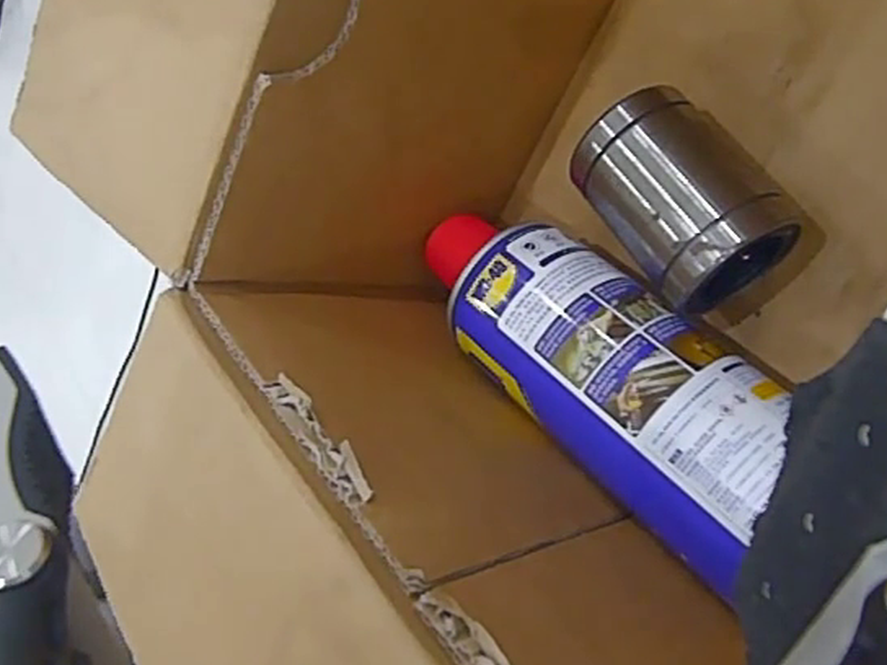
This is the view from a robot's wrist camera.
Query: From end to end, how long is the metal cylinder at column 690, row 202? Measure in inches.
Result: approx. 3.3 inches
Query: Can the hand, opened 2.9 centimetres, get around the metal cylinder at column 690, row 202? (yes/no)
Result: no
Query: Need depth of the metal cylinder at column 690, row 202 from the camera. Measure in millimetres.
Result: approx. 256 millimetres
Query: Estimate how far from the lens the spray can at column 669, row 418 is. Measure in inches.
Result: approx. 9.7 inches
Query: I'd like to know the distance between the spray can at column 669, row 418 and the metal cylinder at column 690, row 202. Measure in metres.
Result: approx. 0.072 metres
